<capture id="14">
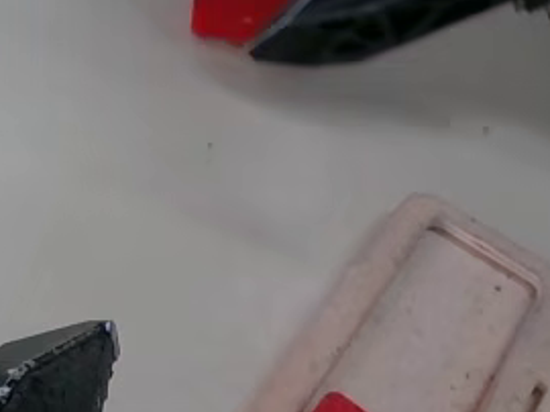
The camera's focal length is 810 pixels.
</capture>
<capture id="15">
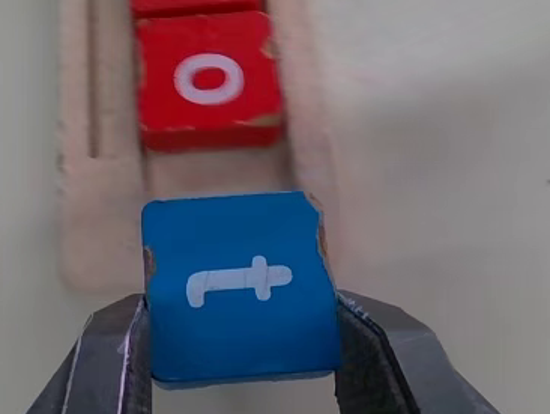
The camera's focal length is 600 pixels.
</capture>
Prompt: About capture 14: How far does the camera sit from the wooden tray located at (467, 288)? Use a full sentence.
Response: The distance from the camera to the wooden tray located at (467, 288) is 19.1 cm.

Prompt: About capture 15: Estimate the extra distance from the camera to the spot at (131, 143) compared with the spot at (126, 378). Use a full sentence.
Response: The spot at (131, 143) sits deeper in the scene than the spot at (126, 378), by 6.7 cm.

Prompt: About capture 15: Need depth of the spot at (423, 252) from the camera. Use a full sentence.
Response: The picture puts the spot at (423, 252) at a depth of 12.9 cm.

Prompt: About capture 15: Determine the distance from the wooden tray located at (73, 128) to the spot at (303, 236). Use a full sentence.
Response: The 3D distance between the wooden tray located at (73, 128) and the spot at (303, 236) comes to 6.6 cm.

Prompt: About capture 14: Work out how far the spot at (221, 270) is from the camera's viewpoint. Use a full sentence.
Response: The estimated depth of the spot at (221, 270) from the camera is 18.6 cm.

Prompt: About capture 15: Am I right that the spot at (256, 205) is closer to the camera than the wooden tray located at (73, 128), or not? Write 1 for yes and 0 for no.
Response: 1

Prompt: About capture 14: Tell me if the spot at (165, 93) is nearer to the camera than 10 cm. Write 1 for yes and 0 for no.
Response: 0

